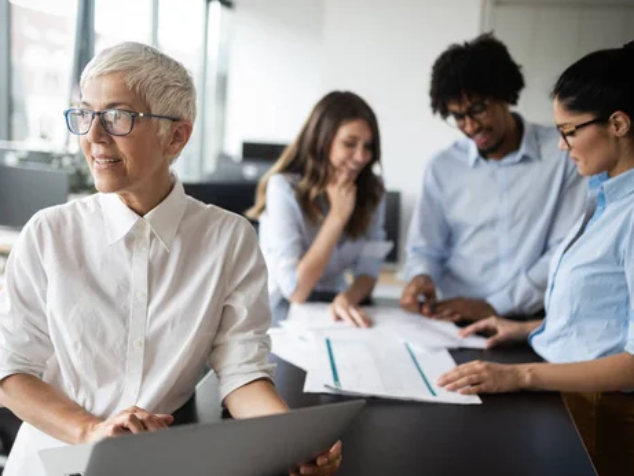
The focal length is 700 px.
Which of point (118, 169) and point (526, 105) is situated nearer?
point (118, 169)

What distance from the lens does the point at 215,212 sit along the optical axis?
1.32 meters

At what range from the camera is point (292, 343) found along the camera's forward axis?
5.60ft

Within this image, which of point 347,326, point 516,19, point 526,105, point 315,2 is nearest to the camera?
point 347,326

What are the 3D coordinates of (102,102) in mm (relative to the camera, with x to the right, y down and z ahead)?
(-346, -218, 1128)

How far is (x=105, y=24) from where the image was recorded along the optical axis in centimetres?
205

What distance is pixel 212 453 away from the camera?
0.83m

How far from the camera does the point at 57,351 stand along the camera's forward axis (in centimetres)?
119

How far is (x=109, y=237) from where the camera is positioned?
1.21 metres

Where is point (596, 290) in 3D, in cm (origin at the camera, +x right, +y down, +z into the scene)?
(60, 11, 152)

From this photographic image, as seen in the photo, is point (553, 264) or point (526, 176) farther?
point (526, 176)

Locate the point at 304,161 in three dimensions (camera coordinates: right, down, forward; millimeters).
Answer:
(-41, -248, 2293)

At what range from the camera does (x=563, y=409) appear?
142 cm

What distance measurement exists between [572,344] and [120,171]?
107 cm

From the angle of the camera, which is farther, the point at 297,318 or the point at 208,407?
the point at 297,318

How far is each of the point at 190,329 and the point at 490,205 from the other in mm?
1257

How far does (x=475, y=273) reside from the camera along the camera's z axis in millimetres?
2254

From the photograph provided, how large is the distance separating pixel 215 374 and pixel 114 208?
15.6 inches

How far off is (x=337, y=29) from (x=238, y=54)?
275cm

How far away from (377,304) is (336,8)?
3341mm

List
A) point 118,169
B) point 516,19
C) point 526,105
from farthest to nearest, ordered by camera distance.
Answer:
1. point 516,19
2. point 526,105
3. point 118,169

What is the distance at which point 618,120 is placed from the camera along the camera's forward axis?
147 cm

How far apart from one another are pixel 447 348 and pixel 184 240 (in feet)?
2.64
